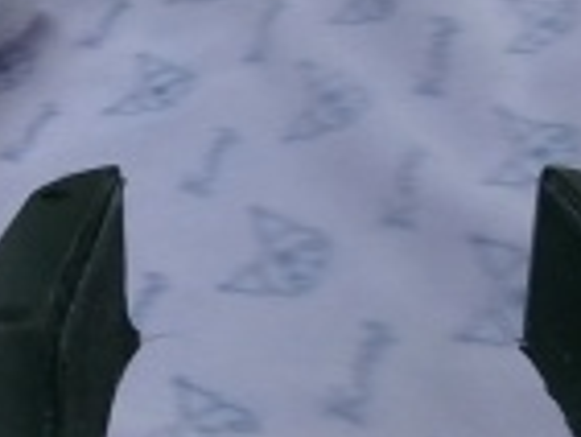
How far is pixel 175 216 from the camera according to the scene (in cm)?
26.1

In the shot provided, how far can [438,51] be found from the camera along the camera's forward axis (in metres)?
0.282

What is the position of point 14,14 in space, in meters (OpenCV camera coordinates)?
(-0.097, -0.072, 0.308)

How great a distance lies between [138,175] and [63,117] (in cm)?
4.1

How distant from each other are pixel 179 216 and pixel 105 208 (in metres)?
0.168

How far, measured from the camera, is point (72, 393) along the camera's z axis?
0.075 meters

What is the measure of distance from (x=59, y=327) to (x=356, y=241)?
0.579 feet

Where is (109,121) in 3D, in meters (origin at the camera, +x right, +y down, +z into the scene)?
(-0.059, -0.032, 0.289)

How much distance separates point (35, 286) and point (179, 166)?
0.649ft

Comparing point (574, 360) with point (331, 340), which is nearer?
point (574, 360)

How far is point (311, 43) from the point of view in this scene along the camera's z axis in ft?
0.965

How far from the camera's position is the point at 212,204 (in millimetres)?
261

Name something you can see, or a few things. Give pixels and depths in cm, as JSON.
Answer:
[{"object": "printed cloth", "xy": [368, 80], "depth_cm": 28.0}]

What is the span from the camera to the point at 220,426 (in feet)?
0.716

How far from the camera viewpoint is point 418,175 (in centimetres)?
25.4

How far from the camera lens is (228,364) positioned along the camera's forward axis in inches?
8.99
